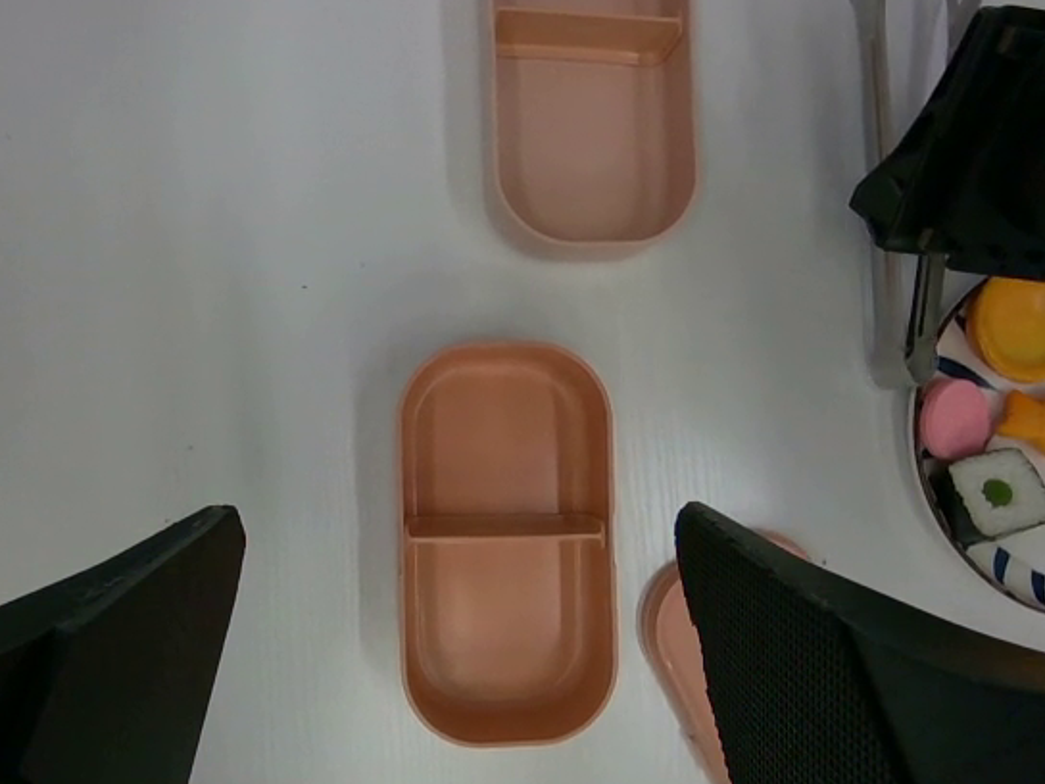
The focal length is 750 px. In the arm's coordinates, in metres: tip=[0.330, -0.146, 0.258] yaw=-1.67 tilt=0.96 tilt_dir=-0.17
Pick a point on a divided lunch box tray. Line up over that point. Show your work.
Divided lunch box tray: at (508, 615)
Going straight down, the gripper lands at: (413, 504)
Gap right in the picture ≈ 0.049 m
Gap up in the picture ≈ -0.057 m
Picture right, in the arm's axes = (cos(yaw), sin(yaw)) = (cos(-1.67), sin(-1.67)) = (-0.099, -0.995)
Picture up, in the arm's axes = (-sin(yaw), cos(yaw)) = (0.995, -0.099)
Move = gap right × picture right + gap up × picture up = 0.049 × (-0.099, -0.995) + (-0.057) × (0.995, -0.099) = (-0.062, -0.043) m
Target = tip + move = (0.330, -0.146) + (-0.062, -0.043) = (0.268, -0.189) m
Distance to move = √((-0.062)² + (-0.043)²) = 0.075 m
Lined up to begin with (within 0.02 m)? 0.075 ≥ 0.02, so no
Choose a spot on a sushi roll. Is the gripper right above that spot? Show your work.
Sushi roll: at (990, 496)
Going straight down, the gripper lands at: (413, 504)
Gap right in the picture ≈ 0.288 m
Gap up in the picture ≈ 0.003 m
Picture right, in the arm's axes = (cos(yaw), sin(yaw)) = (cos(-1.67), sin(-1.67)) = (-0.099, -0.995)
Picture up, in the arm's axes = (-sin(yaw), cos(yaw)) = (0.995, -0.099)
Move = gap right × picture right + gap up × picture up = 0.288 × (-0.099, -0.995) + 0.003 × (0.995, -0.099) = (-0.026, -0.287) m
Target = tip + move = (0.330, -0.146) + (-0.026, -0.287) = (0.304, -0.433) m
Distance to move = √((-0.026)² + (-0.287)²) = 0.288 m
Lined up (within 0.02 m)? 0.288 ≥ 0.02, so no
